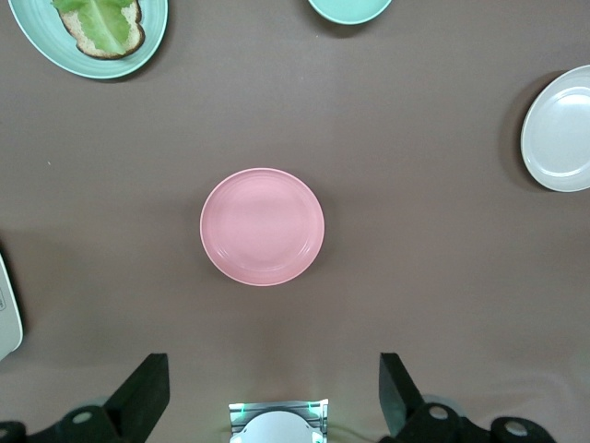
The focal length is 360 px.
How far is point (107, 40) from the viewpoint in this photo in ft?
1.519

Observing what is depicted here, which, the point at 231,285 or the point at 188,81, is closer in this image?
the point at 188,81

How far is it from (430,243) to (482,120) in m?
0.218

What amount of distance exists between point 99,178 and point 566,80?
2.428 ft

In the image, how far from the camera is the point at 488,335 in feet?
2.274

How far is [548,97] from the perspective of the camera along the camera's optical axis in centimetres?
55.4

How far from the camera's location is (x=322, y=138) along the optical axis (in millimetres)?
563

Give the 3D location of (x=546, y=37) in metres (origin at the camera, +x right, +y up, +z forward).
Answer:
(0.379, 0.287, 0.542)

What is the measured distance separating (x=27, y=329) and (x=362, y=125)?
2.196 feet

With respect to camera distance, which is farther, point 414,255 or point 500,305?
point 500,305

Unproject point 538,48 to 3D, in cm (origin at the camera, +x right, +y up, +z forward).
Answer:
(37.1, 27.2, 54.5)

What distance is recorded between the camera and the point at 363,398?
28.13 inches

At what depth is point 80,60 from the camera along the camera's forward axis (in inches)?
19.52

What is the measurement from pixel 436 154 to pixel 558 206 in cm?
25.0

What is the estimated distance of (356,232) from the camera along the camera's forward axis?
612 mm

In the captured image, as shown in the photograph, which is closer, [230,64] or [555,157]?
[230,64]

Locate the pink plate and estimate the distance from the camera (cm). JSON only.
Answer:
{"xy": [264, 227], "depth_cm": 59.3}

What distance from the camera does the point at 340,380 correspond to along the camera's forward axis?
2.289 ft
